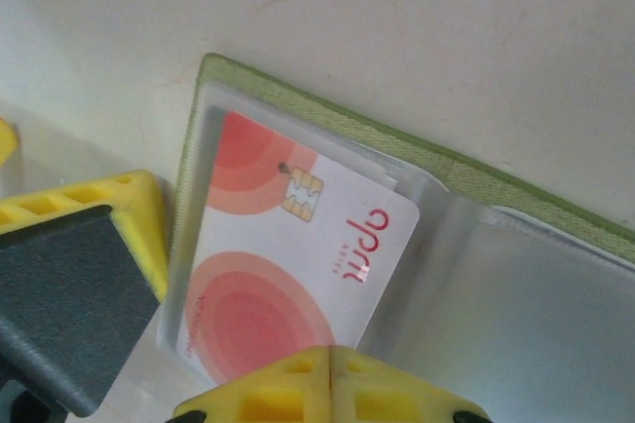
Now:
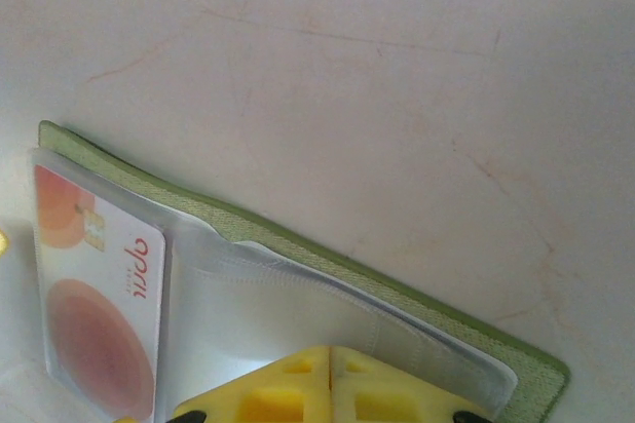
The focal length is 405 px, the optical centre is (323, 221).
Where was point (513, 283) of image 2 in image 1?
out of view
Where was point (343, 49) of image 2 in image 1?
out of view
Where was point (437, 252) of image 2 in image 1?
out of view
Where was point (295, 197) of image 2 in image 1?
[572, 151]
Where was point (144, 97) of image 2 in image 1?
[361, 25]
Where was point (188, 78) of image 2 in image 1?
[439, 2]
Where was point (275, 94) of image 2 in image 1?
[578, 22]
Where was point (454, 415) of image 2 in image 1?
on the gripper
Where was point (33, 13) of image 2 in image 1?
out of view
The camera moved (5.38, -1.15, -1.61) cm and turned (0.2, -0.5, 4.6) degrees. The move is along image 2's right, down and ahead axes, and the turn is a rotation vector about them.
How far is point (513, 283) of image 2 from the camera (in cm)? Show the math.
In image 1: out of view, so can't triangulate
Depth ≈ 7.4 cm
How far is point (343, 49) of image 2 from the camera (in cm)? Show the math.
In image 1: out of view, so can't triangulate
Depth ≈ 7.8 cm
